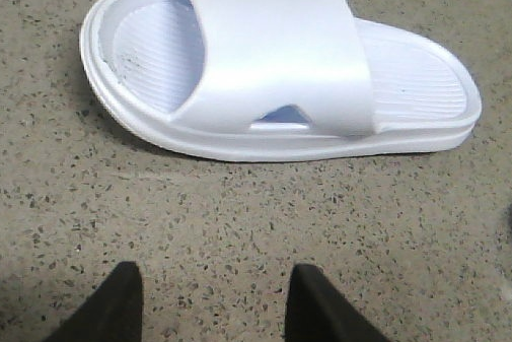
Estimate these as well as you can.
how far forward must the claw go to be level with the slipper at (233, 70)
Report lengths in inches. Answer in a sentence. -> To be level with the slipper at (233, 70), the gripper must still advance 4.5 in.
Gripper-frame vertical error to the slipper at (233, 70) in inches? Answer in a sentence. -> In the wrist view, the vertical jog that puts the tool tip in line with the slipper at (233, 70) is 1.2 in up.
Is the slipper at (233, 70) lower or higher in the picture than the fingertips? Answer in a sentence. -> The slipper at (233, 70) is higher in the picture.
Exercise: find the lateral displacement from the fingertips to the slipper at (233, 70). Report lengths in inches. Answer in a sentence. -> Centering the tool tip on the slipper at (233, 70) calls for a sideways translation of 0.3 in to the right.
